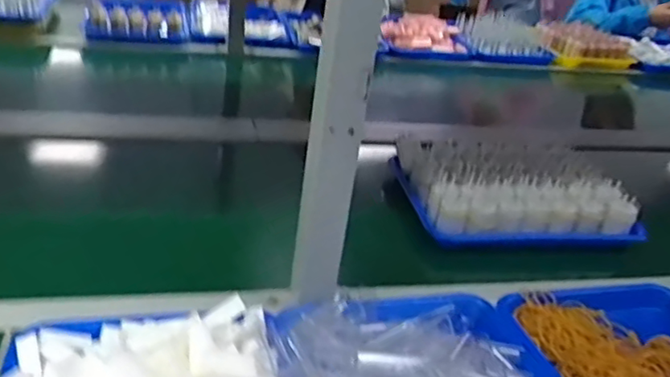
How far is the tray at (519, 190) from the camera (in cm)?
93.6
